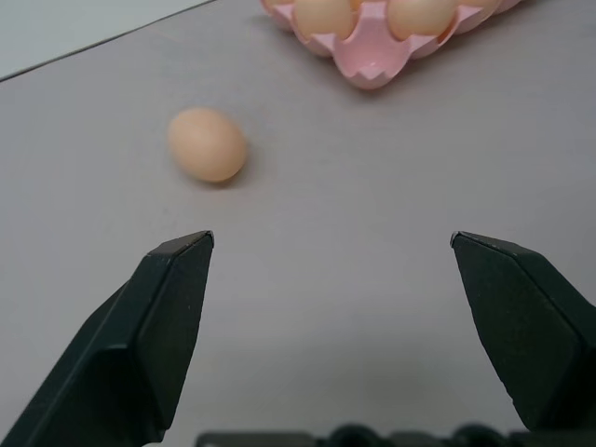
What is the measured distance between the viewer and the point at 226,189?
216 mm

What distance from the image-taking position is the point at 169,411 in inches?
2.71

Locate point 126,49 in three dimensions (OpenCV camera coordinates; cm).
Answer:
(-14.1, -14.4, 29.6)

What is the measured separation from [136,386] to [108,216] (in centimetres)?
17.6

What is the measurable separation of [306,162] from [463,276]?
0.141 metres

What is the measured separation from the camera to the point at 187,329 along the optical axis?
0.259 ft

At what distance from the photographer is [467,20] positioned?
249 mm

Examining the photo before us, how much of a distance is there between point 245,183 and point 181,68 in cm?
12.8

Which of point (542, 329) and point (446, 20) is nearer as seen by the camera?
point (542, 329)

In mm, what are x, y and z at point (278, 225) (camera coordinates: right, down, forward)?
(-11, 0, 202)

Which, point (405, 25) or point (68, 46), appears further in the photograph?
point (68, 46)

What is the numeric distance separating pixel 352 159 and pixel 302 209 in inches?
1.86

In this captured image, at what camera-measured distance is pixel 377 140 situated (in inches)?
9.11

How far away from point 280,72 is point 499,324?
238mm

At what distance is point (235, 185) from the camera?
0.711 ft

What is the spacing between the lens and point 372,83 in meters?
0.232

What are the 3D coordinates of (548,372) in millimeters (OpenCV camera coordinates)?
(45, 27, 65)

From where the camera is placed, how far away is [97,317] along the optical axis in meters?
0.064

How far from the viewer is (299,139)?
234 millimetres

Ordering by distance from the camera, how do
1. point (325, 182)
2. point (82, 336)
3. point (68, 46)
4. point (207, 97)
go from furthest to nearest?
point (68, 46), point (207, 97), point (325, 182), point (82, 336)

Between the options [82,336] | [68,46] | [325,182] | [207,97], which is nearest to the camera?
[82,336]

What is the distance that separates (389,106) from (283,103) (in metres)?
0.072

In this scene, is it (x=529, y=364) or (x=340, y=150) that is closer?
(x=529, y=364)
